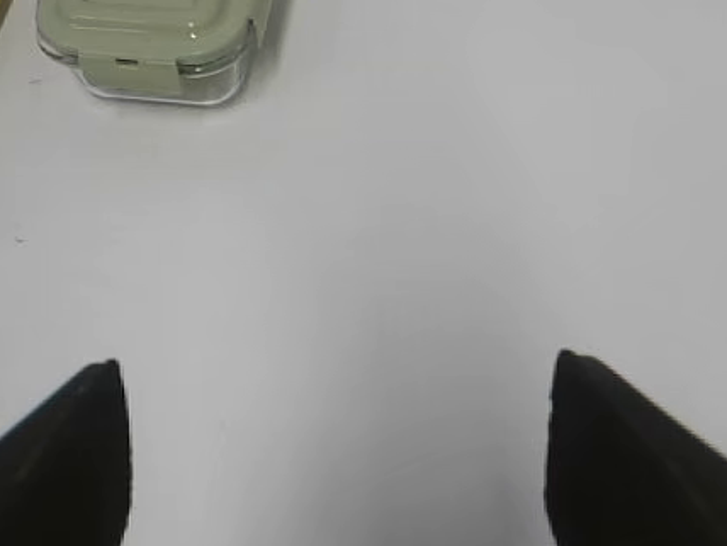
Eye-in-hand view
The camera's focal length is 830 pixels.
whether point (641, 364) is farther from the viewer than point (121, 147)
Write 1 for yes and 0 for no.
0
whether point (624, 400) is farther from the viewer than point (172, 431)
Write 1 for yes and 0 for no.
0
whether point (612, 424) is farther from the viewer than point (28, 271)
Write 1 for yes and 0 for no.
0
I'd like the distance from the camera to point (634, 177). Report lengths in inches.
15.6
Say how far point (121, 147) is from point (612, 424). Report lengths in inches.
14.0
